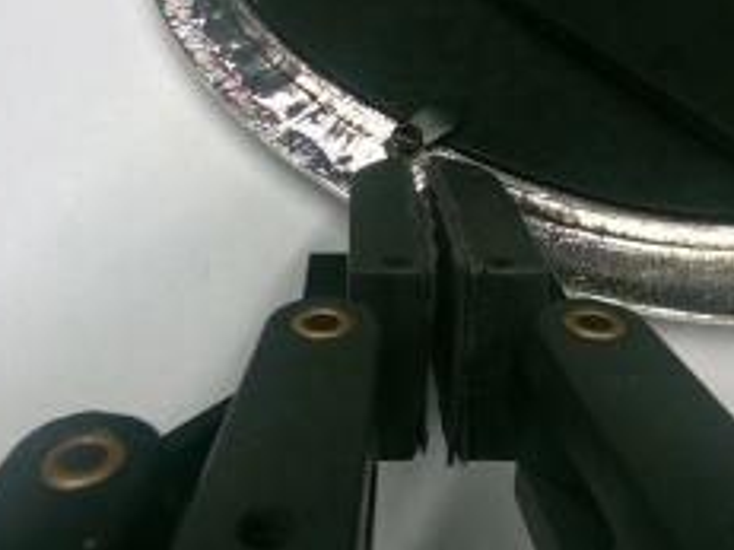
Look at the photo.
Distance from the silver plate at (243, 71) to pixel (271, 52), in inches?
About 0.2 in, straight-line.

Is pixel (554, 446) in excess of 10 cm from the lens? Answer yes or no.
No

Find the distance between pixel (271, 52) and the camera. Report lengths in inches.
About 4.7 in.

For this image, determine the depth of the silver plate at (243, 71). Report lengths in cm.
I'd estimate 11.8 cm.

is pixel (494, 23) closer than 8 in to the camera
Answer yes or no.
Yes

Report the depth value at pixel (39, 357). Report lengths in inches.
It's roughly 4.3 in from the lens.

